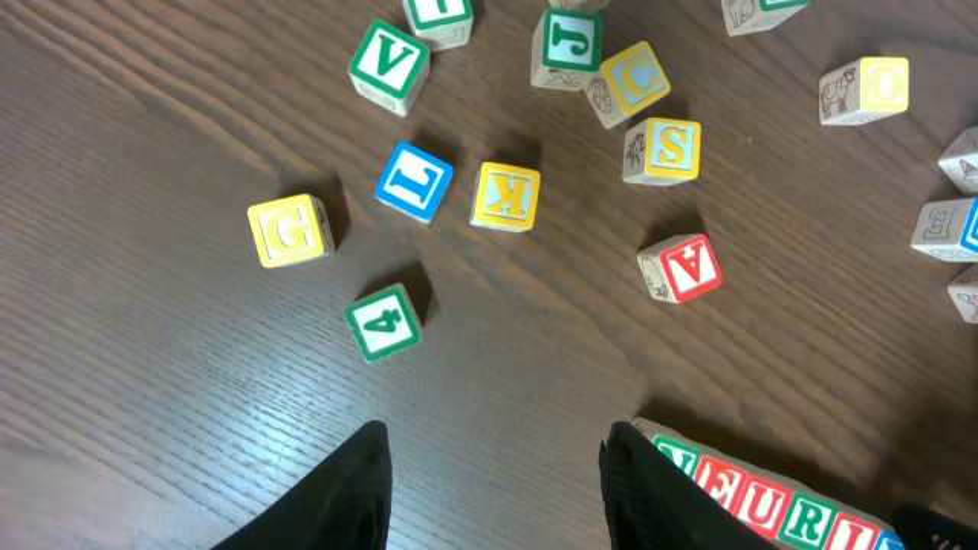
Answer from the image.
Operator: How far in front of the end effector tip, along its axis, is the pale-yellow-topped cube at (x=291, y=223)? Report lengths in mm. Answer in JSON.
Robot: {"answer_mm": 152}
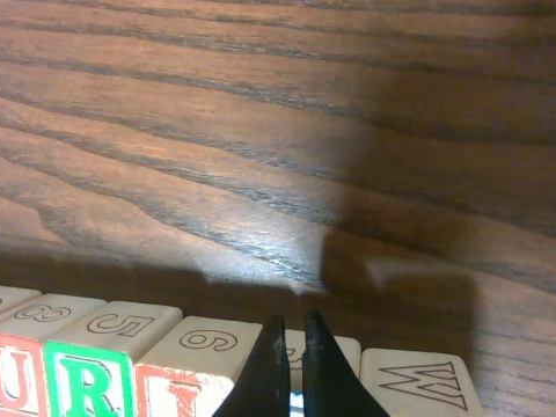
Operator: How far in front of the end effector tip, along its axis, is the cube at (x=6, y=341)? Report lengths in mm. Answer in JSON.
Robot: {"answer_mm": 13}
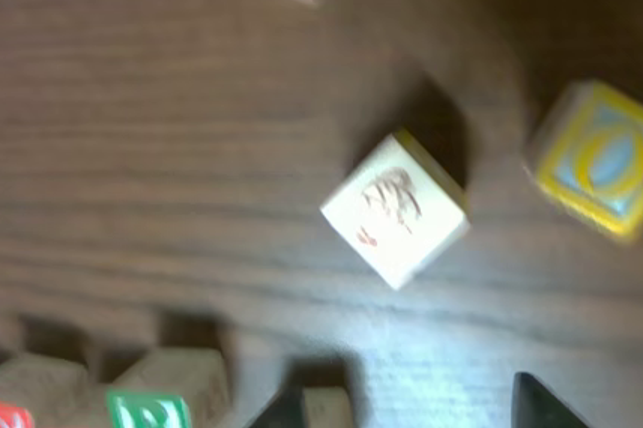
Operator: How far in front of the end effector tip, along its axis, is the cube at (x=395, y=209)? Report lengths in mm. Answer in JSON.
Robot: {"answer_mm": 56}
